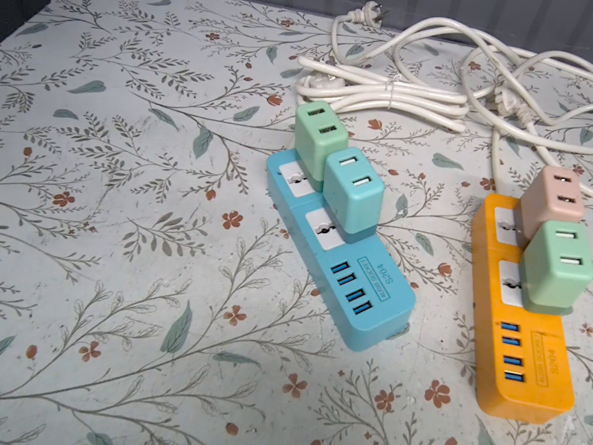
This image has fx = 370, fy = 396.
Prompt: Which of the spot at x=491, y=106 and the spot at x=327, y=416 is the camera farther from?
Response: spot at x=491, y=106

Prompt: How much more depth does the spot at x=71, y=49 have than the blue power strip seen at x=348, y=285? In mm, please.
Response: 211

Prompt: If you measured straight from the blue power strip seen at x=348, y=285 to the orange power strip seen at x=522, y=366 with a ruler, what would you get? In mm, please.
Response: 118

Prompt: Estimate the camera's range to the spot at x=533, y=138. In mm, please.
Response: 345

